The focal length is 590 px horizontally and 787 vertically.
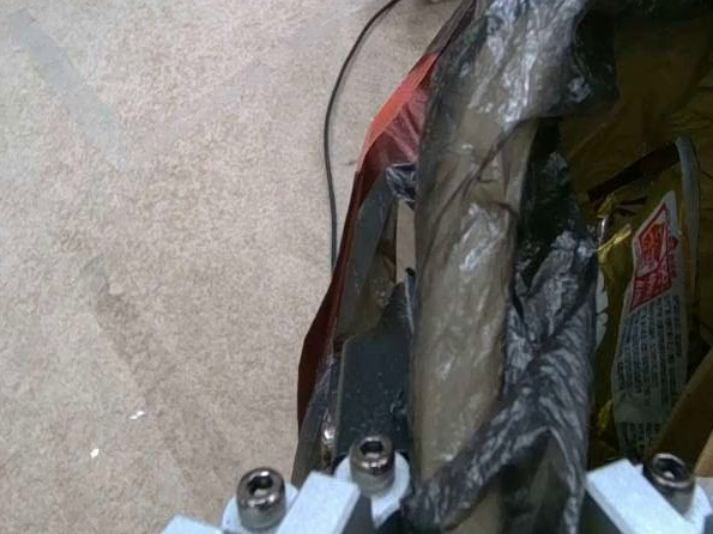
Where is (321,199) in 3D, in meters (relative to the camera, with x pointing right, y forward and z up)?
(-0.036, 0.624, 0.053)

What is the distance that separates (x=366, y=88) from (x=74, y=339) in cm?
39.1

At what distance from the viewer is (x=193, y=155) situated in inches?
27.28

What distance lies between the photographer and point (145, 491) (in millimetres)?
453

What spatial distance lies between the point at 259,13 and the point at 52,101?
0.295m

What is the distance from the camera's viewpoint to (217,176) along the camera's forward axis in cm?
66.5

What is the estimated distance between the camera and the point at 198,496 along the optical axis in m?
0.444

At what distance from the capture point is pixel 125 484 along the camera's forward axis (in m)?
0.458

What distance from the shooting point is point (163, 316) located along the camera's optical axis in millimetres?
555

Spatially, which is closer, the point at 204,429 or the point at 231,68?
the point at 204,429

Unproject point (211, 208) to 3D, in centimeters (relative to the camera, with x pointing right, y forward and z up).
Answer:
(-15.3, 63.3, 4.6)

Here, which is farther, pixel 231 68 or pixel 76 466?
pixel 231 68

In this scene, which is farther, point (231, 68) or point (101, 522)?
point (231, 68)

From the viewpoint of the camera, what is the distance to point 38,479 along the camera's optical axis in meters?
0.471

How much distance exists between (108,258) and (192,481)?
0.241 meters

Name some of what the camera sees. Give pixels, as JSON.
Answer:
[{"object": "yellow wrapper", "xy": [650, 302]}]

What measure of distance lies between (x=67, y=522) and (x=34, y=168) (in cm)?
39.0

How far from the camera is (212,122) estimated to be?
28.49 inches
